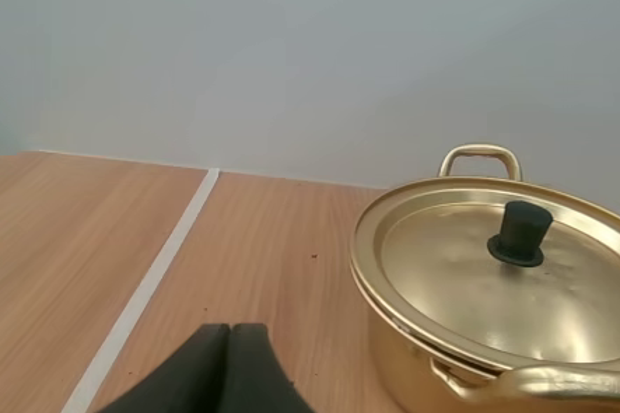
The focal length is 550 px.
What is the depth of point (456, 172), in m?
0.478
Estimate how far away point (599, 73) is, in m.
0.417
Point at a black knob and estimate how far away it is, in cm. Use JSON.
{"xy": [519, 233], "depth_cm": 26.4}
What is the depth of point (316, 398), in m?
0.288
